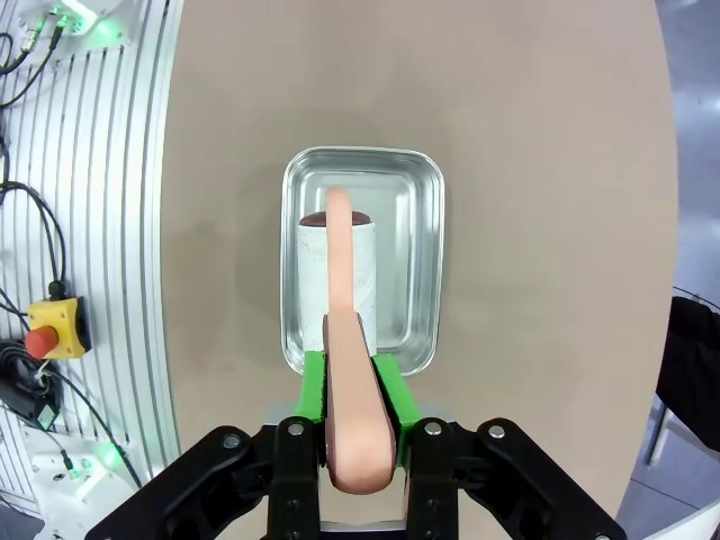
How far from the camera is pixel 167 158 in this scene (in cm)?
34.1

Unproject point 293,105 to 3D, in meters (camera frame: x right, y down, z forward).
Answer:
(-0.063, -0.157, 0.347)

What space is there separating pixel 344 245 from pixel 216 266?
0.729 ft

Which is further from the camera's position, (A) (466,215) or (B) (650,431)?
(B) (650,431)

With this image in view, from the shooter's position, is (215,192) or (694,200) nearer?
(215,192)

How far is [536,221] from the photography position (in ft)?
1.27

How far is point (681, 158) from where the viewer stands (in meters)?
1.34

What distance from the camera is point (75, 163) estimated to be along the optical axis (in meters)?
0.46

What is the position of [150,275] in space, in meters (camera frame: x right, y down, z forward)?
(-0.282, -0.002, 0.494)

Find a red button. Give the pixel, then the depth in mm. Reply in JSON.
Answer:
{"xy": [47, 332], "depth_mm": 407}

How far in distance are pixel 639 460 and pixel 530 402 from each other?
1.63 metres

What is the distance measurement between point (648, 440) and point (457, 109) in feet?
6.06

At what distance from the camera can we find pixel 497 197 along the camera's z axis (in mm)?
379

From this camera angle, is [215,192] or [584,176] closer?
[215,192]

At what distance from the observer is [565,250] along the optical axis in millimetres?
394

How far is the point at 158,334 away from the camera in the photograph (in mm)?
504

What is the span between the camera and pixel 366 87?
1.155 feet

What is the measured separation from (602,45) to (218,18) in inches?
16.95
